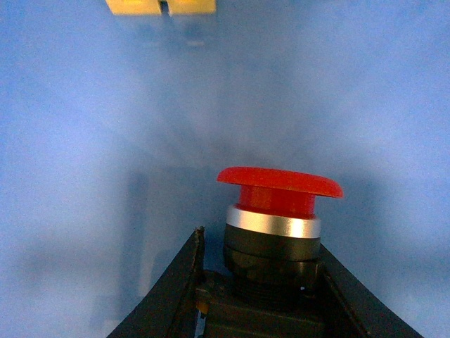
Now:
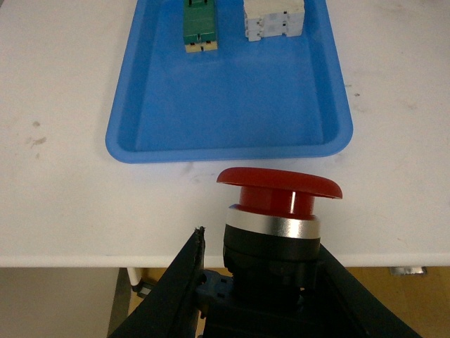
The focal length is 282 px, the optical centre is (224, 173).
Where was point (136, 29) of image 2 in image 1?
out of view
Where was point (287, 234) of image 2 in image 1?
moved
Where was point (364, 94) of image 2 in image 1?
out of view
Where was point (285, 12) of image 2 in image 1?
out of view
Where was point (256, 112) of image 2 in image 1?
hidden
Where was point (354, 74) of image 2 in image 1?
out of view
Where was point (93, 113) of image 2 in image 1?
out of view
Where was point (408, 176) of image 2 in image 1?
out of view
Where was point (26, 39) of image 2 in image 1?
out of view
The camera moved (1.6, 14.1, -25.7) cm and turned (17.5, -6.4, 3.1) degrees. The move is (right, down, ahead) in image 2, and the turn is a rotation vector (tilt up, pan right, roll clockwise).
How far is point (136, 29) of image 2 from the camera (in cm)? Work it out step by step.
Match in image 1: out of view, so can't triangulate
Estimated depth ≈ 38.0 cm
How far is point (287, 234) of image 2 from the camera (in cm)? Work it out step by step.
Match in image 1: it moved, so can't triangulate
Estimated depth ≈ 7.6 cm
